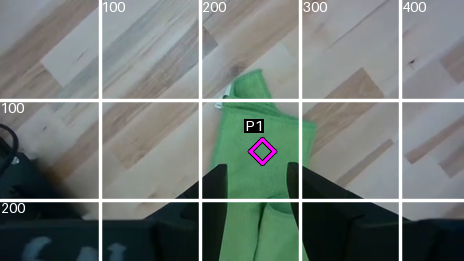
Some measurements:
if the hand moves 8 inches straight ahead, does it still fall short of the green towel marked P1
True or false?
false
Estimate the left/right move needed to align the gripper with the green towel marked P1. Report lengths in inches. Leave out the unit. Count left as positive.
-0.9
